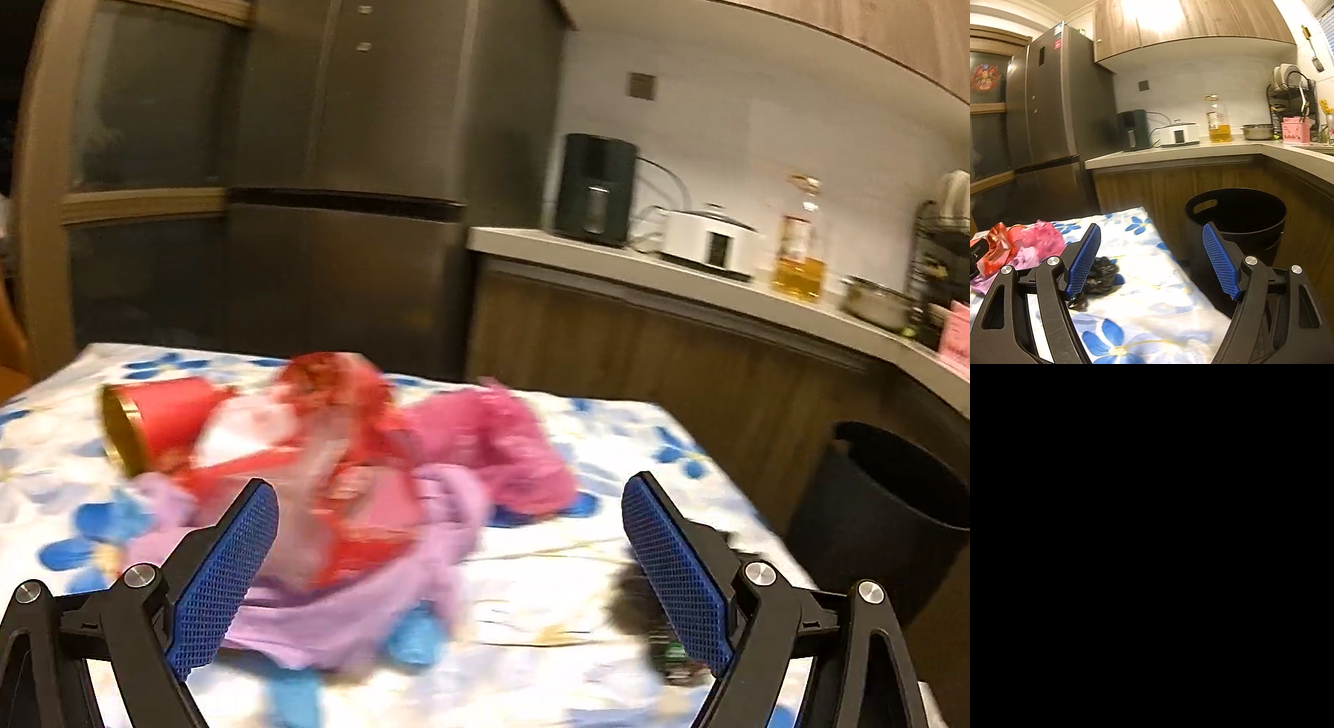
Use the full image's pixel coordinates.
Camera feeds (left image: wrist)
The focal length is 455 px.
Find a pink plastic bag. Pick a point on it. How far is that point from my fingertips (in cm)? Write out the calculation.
Where the fingertips would meet: at (450, 478), depth: about 13.1 cm
Pink plastic bag: at (493, 452), depth: about 29.7 cm
Ahead = object depth - fingertip depth = 29.7 - 13.1 = 16.6 cm
Right of the fingertips: about 2.9 cm
Down from the fingertips: about 2.7 cm
Total distance = sqrt(ahead^2 + right^2 + down^2) = sqrt(16.6^2 + 2.9^2 + 2.7^2) = 17.1 cm
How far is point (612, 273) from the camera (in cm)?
84.6
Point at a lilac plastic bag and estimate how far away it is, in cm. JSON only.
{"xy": [368, 601], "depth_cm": 16.3}
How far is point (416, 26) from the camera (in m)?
0.74
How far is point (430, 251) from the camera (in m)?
0.88
